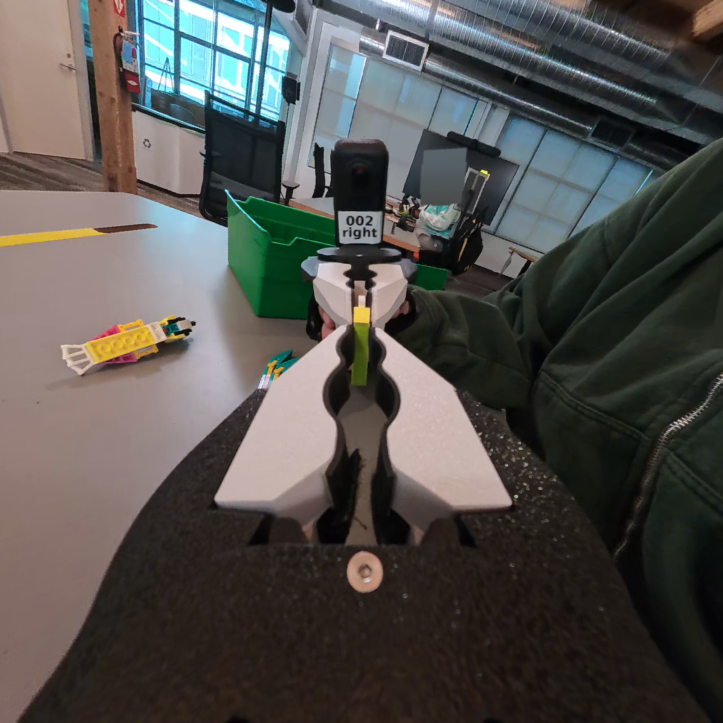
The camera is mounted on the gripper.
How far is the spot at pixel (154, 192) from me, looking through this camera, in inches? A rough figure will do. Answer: ~139 in
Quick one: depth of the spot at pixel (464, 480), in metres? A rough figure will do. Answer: ~0.07 m
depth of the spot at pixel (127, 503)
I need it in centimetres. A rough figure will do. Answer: ~16 cm
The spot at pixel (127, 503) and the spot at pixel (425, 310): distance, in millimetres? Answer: ~294 mm
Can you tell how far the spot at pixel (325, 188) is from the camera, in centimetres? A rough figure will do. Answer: ~348 cm
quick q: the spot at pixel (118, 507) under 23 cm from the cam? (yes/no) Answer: Yes
